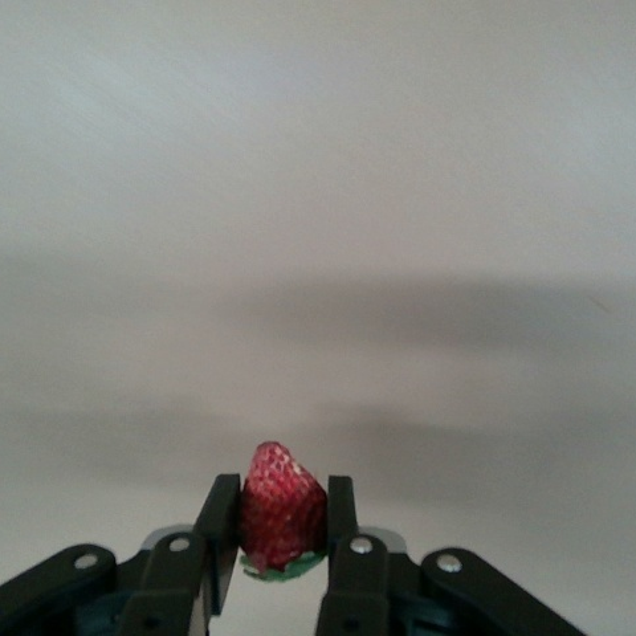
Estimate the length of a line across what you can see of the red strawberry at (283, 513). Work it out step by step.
Real span: about 3.5 cm
Opposite edges: (283, 445), (283, 570)
Span in pixels = 570 - 445 = 125 px
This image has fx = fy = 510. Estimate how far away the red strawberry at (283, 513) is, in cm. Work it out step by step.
Distance = focal length * real span / span in pixels = 510 * 3.5 / 125 = 14.3 cm
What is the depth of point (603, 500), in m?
0.247
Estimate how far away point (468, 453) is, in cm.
24.2
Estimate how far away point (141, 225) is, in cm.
22.0
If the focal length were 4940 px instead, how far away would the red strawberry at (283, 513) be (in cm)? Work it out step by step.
Distance = focal length * real span / span in pixels = 4940 * 3.5 / 125 = 138.3 cm
